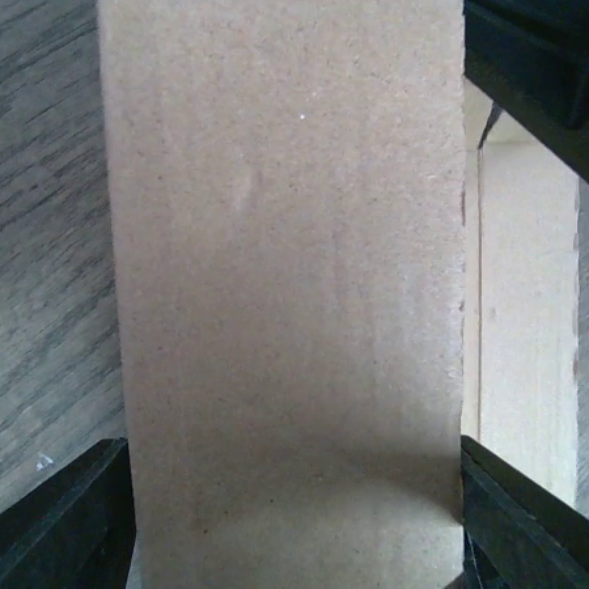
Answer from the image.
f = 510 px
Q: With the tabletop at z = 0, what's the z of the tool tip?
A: approx. 9.4 cm
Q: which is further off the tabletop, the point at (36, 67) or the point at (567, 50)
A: the point at (567, 50)
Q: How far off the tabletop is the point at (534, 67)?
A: approx. 8.9 cm
